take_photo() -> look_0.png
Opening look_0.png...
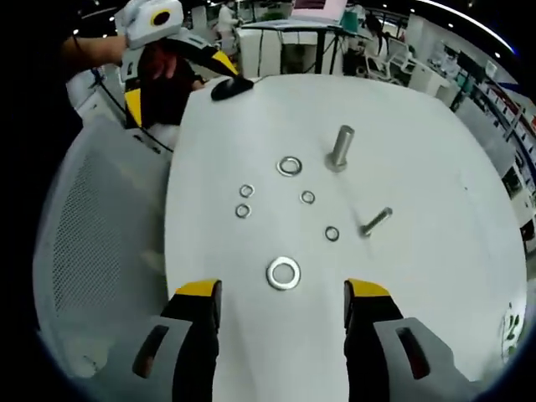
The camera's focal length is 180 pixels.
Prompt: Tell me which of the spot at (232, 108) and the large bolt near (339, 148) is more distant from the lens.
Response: spot at (232, 108)

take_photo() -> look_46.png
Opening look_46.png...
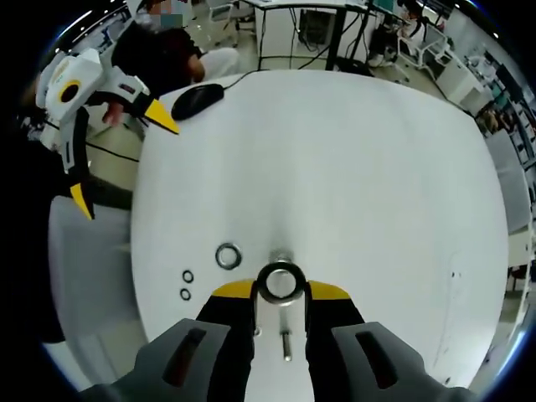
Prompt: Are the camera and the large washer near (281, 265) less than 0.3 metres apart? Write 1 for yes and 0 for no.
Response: 1

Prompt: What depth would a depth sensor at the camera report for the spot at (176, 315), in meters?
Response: 0.195

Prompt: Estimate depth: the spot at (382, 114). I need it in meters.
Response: 0.274

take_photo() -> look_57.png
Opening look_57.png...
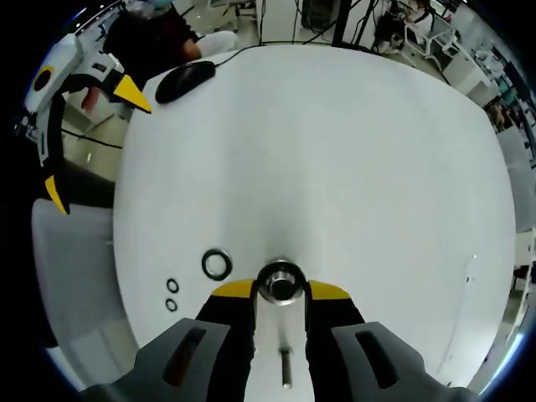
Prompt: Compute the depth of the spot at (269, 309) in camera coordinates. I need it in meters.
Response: 0.164

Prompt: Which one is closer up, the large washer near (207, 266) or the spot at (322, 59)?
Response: large washer near (207, 266)

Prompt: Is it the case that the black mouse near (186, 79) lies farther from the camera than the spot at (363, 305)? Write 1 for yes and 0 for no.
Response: 1

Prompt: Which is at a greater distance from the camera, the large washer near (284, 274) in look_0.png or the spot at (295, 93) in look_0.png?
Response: spot at (295, 93) in look_0.png

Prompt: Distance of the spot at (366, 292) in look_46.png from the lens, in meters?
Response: 0.201

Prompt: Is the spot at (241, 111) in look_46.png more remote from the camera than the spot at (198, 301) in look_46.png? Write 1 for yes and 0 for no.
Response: 1

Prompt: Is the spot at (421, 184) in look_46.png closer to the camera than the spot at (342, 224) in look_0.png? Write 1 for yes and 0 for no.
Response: 0

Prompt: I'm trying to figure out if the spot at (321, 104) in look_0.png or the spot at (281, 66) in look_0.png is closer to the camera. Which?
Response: spot at (321, 104) in look_0.png

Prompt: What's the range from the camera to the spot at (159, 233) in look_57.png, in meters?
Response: 0.181

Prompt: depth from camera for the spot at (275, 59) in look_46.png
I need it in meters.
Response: 1.263

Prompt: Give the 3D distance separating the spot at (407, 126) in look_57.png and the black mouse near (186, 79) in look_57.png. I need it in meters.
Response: 0.346

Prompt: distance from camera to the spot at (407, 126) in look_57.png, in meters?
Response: 0.198

